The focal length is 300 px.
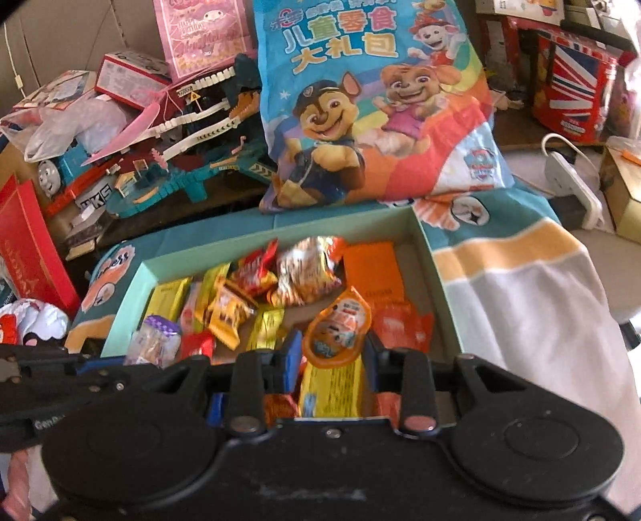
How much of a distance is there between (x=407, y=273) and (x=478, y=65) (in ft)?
1.24

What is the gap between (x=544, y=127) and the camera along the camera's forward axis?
483mm

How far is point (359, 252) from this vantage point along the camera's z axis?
1.090ft

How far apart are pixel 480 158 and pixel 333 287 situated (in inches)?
10.45

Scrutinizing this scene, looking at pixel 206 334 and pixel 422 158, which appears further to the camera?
pixel 422 158

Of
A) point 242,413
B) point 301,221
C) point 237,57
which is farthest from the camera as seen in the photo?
point 237,57

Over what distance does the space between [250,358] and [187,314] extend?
11.46 inches

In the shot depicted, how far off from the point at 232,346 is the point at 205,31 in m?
0.69

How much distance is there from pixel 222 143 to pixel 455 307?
1.923 ft

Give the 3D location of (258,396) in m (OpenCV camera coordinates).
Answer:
(-0.018, 0.032, 0.066)

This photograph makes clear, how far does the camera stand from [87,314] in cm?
40.9

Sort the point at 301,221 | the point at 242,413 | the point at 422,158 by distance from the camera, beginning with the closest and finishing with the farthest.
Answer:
the point at 242,413 → the point at 422,158 → the point at 301,221

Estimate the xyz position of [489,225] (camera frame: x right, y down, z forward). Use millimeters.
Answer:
(212, -53, 357)

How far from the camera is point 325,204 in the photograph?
17.05 inches

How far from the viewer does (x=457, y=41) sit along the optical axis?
37.2cm

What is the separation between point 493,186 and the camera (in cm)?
36.4

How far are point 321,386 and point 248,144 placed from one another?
0.48 m

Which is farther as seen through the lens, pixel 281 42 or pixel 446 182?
pixel 281 42

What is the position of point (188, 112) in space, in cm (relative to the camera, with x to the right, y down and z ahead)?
(-33.6, -36.1, 57.7)

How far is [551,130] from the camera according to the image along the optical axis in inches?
18.52

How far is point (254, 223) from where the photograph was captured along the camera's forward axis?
46.1 cm

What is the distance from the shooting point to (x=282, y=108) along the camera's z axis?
45.7cm

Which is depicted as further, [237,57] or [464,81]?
[237,57]
